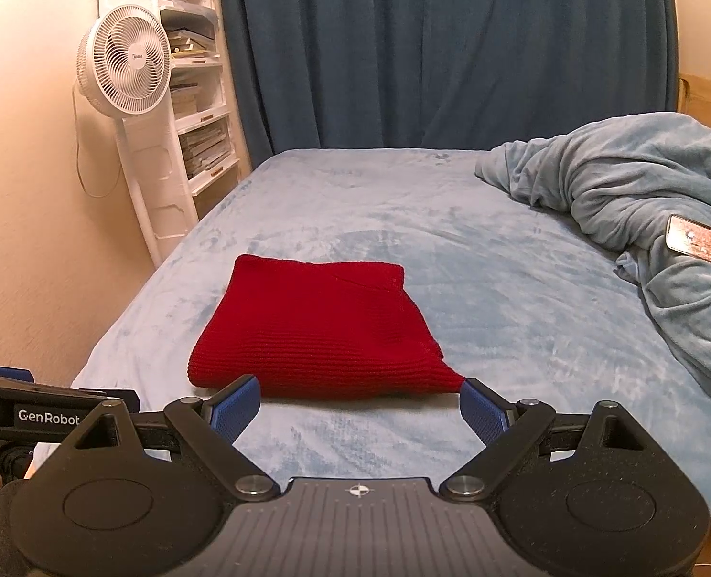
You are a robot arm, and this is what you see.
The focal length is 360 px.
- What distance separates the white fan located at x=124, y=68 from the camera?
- 63.6 centimetres
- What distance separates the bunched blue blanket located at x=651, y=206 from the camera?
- 49.5 centimetres
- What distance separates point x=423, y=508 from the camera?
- 5.0 centimetres
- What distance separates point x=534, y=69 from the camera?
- 110.9 centimetres
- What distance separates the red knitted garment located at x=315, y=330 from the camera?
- 42.9 centimetres
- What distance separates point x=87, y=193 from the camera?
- 87.2 centimetres
